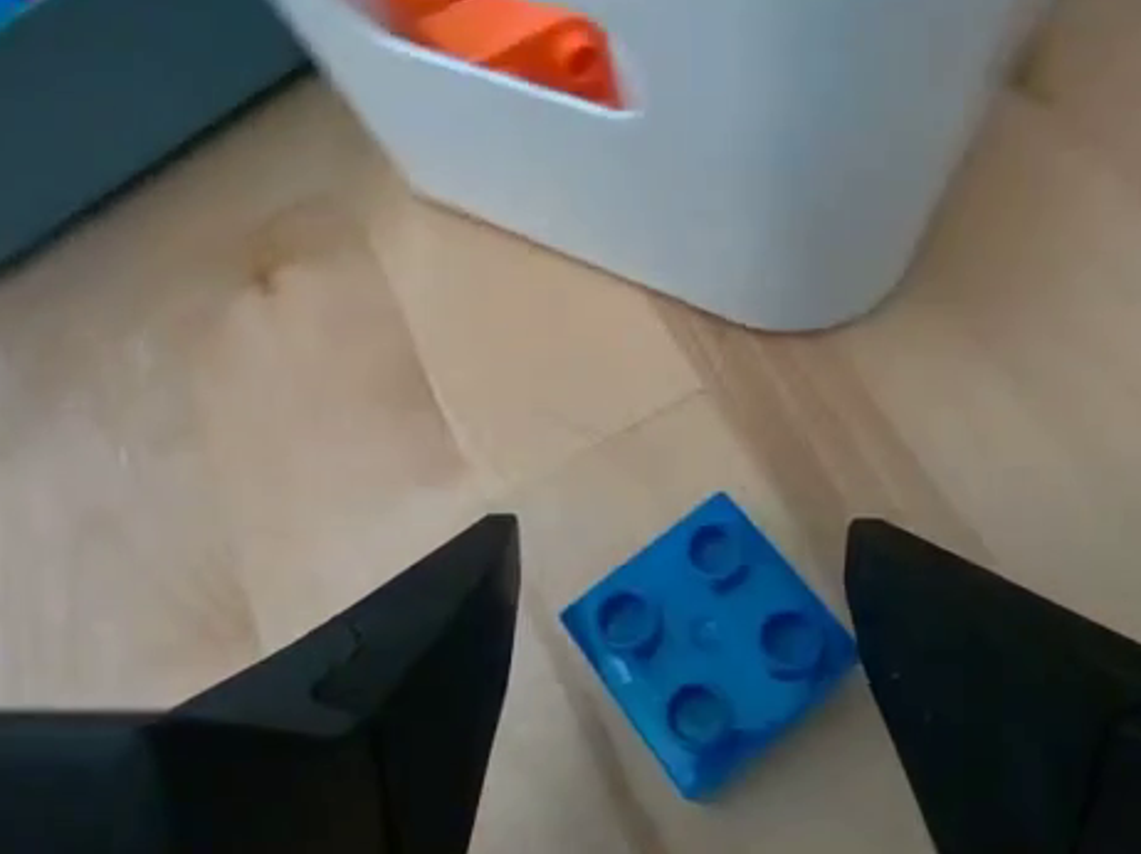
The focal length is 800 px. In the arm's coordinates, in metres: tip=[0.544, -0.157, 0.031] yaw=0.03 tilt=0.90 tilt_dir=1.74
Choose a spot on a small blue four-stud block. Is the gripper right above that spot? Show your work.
Small blue four-stud block: at (707, 640)
Spot straight below the gripper: (697, 597)
Error right in the picture ≈ 0.001 m
Error up in the picture ≈ -0.006 m
Picture right, in the arm's axes = (cos(yaw), sin(yaw)) = (cos(0.03), sin(0.03)) = (1.000, 0.030)
Picture up, in the arm's axes = (-sin(yaw), cos(yaw)) = (-0.030, 1.000)
Move = error right × picture right + error up × picture up = 0.001 × (1.000, 0.030) + (-0.006) × (-0.030, 1.000) = (0.001, -0.006) m
New position = tip + move = (0.544, -0.157) + (0.001, -0.006) = (0.545, -0.163) m
Distance to move = √(0.001² + (-0.006)²) = 0.006 m
Lined up (within 0.02 m)? 0.006 < 0.02, so yes
